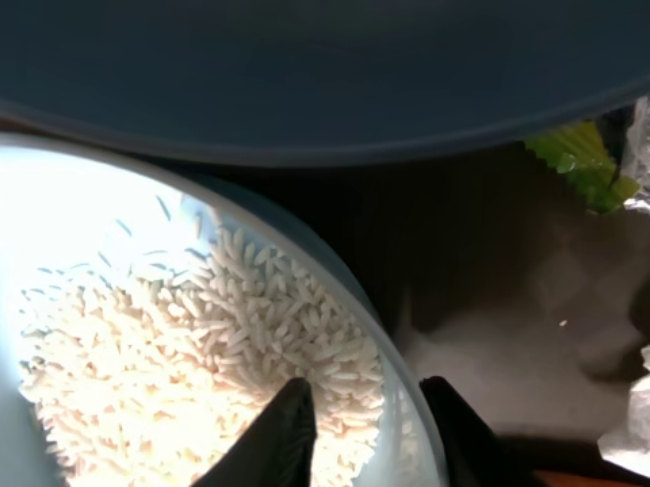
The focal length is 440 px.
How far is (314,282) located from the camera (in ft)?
0.334

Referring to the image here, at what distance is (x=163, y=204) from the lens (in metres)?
0.103

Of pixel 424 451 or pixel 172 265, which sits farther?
pixel 172 265

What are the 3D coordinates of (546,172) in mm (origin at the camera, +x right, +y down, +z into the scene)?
(49, -16, 93)

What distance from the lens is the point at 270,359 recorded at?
10.7cm

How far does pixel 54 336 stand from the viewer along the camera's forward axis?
11.7cm

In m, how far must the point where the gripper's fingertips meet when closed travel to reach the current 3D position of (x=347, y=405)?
0.013

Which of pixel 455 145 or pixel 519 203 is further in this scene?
pixel 519 203

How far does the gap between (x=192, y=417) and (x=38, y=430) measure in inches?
1.73

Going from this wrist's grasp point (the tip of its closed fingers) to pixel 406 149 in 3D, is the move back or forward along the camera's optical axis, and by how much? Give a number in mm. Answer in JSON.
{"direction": "back", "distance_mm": 45}

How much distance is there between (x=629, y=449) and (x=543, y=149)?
0.069 meters

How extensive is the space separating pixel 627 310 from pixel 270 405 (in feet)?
0.282

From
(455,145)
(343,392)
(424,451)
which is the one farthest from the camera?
(343,392)

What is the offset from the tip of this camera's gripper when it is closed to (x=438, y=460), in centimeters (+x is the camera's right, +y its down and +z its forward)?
(1.2, 0.5, -1.9)

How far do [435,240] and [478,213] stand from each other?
12mm

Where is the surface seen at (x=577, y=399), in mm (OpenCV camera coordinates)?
(65, 41, 108)

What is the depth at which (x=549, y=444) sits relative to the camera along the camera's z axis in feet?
0.369

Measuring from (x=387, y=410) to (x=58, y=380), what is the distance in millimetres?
84

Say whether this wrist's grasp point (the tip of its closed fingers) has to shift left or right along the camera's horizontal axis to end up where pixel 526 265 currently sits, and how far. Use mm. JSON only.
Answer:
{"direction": "right", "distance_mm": 39}

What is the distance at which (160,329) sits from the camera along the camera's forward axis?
110 mm

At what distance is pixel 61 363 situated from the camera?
117 millimetres

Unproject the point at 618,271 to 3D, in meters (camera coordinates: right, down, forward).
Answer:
(0.069, 0.007, 0.097)

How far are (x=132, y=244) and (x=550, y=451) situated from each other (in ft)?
0.394

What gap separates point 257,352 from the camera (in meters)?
0.107

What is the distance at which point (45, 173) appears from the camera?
102 millimetres

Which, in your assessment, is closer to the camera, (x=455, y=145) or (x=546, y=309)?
(x=455, y=145)

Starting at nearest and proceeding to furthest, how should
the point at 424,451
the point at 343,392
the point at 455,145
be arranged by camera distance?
the point at 455,145 → the point at 424,451 → the point at 343,392
